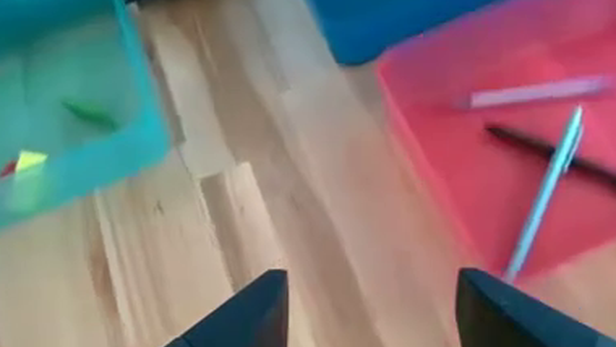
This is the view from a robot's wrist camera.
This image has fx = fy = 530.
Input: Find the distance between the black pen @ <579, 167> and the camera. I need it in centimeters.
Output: 38.6 cm
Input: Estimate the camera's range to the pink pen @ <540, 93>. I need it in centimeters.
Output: 41.6 cm
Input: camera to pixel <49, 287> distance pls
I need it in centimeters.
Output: 41.5 cm
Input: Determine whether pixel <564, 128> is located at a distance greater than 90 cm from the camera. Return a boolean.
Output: false
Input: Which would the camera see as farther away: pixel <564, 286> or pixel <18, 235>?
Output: pixel <18, 235>
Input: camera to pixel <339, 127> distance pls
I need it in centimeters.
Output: 43.8 cm
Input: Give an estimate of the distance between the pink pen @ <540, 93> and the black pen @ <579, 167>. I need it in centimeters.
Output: 6.9 cm
